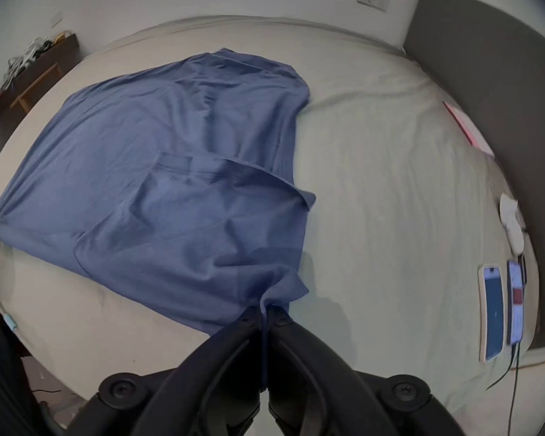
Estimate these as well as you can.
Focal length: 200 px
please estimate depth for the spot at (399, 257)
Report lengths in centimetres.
~20.1 centimetres.
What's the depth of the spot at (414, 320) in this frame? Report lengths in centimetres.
~16.9 centimetres.
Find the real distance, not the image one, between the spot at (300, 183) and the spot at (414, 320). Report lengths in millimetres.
~207 millimetres.
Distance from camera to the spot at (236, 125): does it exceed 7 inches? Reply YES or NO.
YES.
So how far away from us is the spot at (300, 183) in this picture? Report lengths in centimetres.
~23.2 centimetres.
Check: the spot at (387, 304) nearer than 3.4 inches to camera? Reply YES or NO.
NO.
